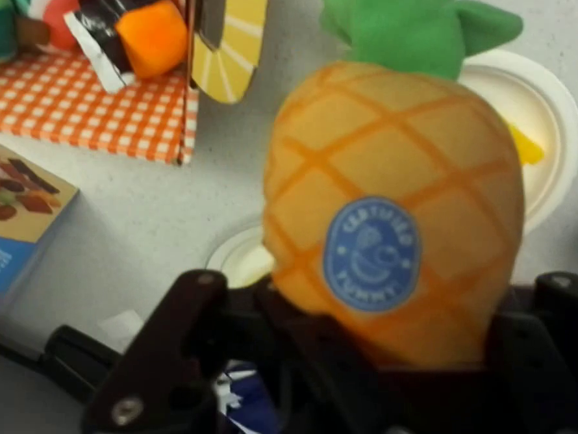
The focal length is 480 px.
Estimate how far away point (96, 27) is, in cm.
26.8
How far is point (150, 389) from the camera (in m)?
0.089
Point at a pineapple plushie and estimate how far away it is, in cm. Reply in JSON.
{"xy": [411, 181], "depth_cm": 10.5}
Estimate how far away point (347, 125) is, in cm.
11.1
